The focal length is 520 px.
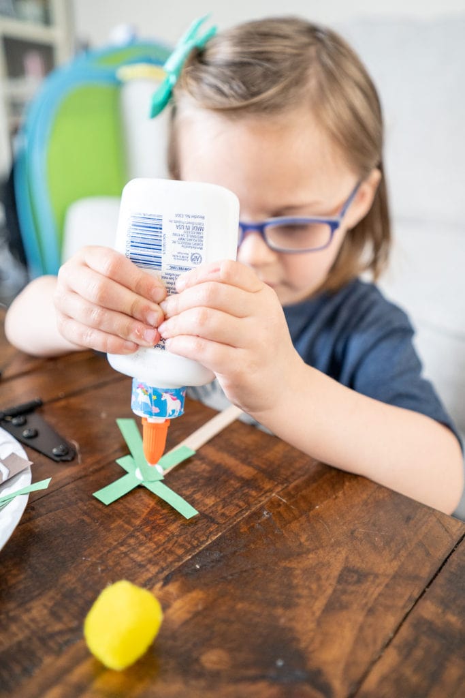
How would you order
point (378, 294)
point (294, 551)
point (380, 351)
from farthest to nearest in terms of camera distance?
point (378, 294) → point (380, 351) → point (294, 551)

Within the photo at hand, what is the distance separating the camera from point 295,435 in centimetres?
42

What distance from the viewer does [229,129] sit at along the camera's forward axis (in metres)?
0.61

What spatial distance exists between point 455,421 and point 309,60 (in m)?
0.70

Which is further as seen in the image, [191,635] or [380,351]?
[380,351]

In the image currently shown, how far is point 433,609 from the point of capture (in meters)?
0.29

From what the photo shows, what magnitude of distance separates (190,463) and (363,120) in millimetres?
539

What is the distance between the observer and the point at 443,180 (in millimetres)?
1330

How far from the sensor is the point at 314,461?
430mm

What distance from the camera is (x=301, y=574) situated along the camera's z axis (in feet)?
1.02

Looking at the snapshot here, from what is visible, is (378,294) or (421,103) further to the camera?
(421,103)

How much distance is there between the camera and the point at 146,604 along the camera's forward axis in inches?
9.7

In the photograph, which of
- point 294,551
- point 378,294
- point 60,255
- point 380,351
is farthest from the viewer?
point 60,255

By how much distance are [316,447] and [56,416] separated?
9.2 inches

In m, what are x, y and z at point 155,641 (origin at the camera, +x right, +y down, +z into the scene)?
(-0.04, 0.15, 0.26)

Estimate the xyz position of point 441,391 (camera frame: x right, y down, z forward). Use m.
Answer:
(0.42, 0.09, 1.04)

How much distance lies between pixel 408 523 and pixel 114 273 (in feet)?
0.88

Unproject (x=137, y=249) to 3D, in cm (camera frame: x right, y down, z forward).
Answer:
(-6, -6, 34)

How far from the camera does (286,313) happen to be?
788 millimetres

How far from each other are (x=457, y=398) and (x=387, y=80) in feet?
3.01

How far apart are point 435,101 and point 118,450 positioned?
1302 millimetres

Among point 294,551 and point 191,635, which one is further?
point 294,551

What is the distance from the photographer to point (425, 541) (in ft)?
1.13
